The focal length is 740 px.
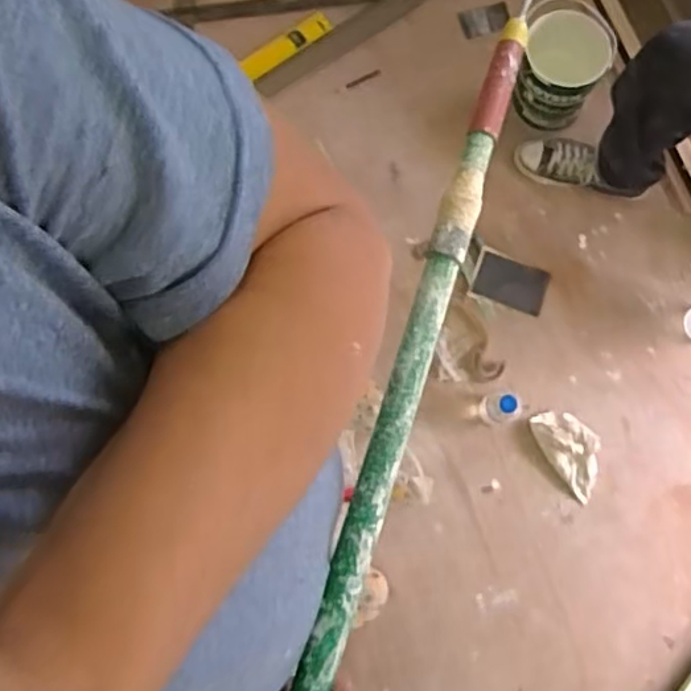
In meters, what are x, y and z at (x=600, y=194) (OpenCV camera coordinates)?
(0.553, -0.325, 1.530)

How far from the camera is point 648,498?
1406 mm

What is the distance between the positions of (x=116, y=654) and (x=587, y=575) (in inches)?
55.72

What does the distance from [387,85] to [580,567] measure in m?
1.075

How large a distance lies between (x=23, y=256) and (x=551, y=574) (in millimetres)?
1411

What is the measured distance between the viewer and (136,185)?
0.242 metres

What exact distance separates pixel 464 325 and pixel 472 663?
0.625 m

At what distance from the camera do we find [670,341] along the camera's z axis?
1.485 metres

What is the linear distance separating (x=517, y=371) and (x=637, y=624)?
1.699 feet

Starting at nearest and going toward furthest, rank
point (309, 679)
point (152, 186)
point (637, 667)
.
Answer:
point (152, 186)
point (309, 679)
point (637, 667)

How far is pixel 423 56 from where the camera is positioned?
5.181 feet

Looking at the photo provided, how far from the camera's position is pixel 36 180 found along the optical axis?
221mm

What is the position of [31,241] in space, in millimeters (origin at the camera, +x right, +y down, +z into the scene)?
(-91, -32, 229)

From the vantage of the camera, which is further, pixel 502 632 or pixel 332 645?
pixel 502 632

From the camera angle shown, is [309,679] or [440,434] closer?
[309,679]

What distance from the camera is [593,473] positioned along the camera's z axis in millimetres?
1408

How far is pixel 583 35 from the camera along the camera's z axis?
1412mm

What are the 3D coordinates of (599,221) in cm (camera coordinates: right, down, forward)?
(54.9, -26.7, 153.3)

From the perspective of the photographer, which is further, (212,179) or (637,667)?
(637,667)

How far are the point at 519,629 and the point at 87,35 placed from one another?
4.598ft

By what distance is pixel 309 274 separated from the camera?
28.2cm

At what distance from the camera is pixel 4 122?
0.206 meters

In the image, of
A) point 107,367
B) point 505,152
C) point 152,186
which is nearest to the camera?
point 152,186
